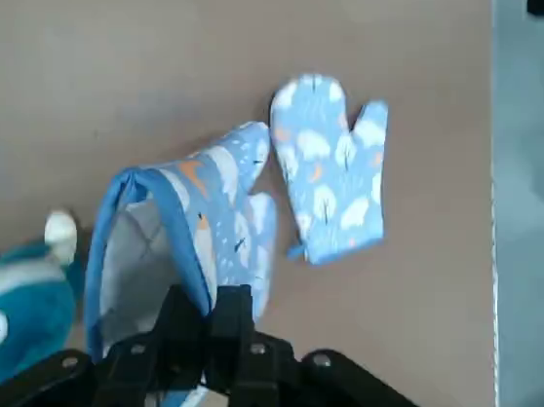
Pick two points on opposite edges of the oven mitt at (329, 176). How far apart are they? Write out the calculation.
Actual size ≈ 25.8 cm
Edges: (329, 78), (329, 261)
Apparent size = 261 − 78 = 183 px
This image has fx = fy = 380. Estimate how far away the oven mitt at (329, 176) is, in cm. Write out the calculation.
Distance from the camera = focal length × actual size ÷ apparent size = 380 × 25.8 ÷ 183 = 53.6 cm
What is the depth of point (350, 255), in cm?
58.2
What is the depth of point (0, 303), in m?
0.305
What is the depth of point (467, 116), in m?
0.577
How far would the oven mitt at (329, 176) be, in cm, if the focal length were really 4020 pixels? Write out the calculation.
Distance from the camera = focal length × actual size ÷ apparent size = 4020 × 25.8 ÷ 183 = 566.8 cm
